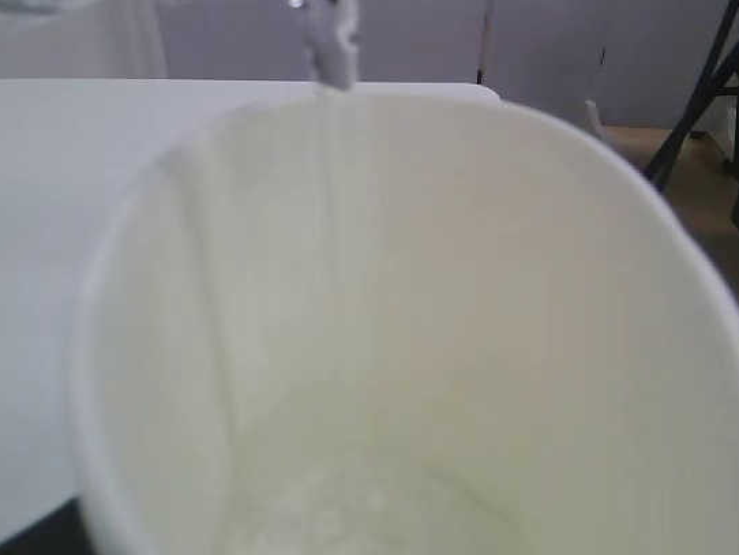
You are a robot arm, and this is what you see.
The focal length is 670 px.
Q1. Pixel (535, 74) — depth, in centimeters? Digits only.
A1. 164.9

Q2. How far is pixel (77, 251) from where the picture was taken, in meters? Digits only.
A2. 0.396

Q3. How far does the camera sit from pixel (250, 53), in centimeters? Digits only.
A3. 149.3

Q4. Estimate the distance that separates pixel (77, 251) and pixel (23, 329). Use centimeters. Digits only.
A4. 6.7

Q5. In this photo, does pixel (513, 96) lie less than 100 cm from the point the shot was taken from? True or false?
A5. false

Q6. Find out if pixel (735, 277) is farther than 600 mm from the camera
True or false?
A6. true

